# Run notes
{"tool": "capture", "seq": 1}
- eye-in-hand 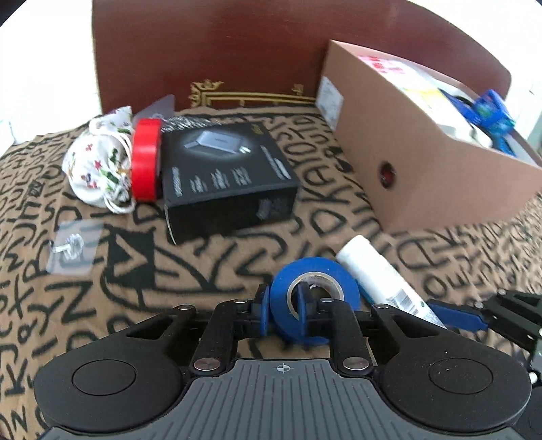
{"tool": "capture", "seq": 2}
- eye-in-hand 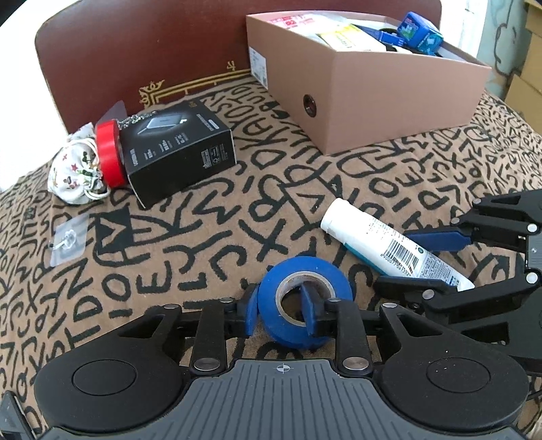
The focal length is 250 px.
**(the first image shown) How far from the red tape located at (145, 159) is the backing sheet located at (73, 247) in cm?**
10.3

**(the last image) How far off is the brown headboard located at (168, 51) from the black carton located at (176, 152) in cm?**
26.3

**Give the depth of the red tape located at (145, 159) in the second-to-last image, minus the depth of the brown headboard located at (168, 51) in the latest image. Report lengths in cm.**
-13.9

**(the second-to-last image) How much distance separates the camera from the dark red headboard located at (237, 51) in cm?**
29.2

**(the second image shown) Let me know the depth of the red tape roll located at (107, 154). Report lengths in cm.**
18.8

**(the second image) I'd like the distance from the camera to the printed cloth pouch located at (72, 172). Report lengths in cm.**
18.2

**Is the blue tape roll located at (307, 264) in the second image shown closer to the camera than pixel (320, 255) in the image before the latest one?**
Yes

